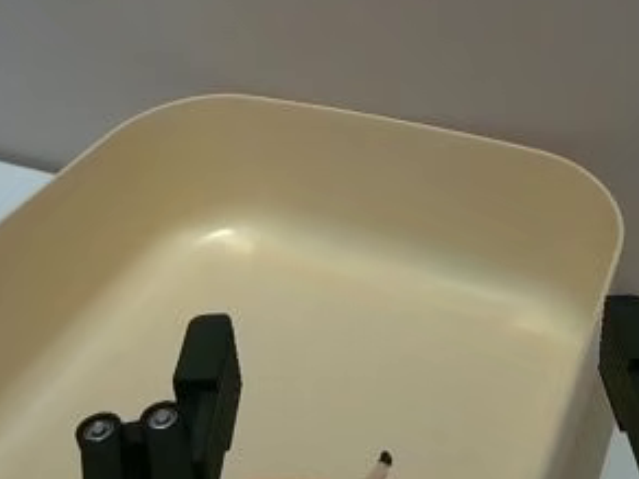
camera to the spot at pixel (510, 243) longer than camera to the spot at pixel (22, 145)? No
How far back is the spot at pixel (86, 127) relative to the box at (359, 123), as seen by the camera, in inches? About 4.3 inches further away.
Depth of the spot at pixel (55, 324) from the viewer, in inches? Close to 16.0 inches.
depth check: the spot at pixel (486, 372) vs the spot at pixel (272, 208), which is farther The more distant is the spot at pixel (272, 208).
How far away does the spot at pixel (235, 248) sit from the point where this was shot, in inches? About 17.8 inches from the camera.
